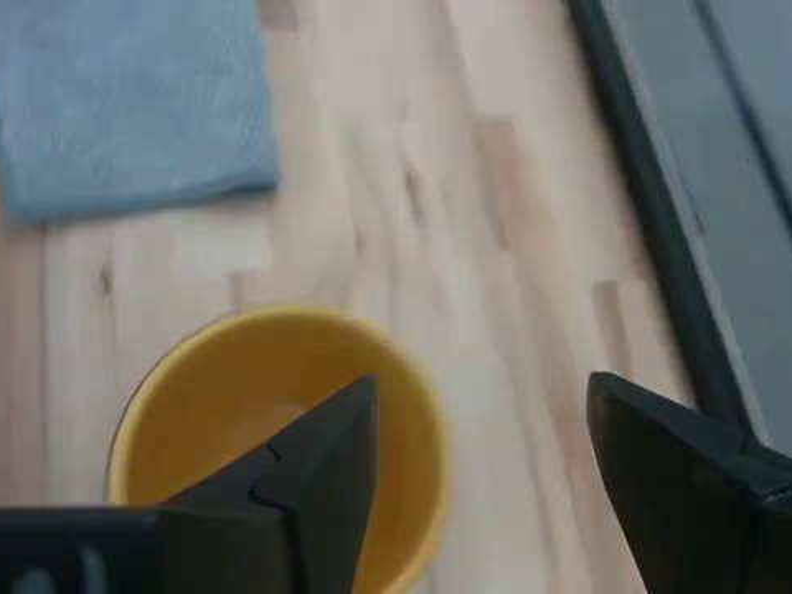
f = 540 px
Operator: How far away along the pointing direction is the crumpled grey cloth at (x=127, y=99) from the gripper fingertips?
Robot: 17.3 cm
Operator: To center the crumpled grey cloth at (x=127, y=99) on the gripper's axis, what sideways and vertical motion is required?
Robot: Left by 15.5 cm, up by 5.6 cm
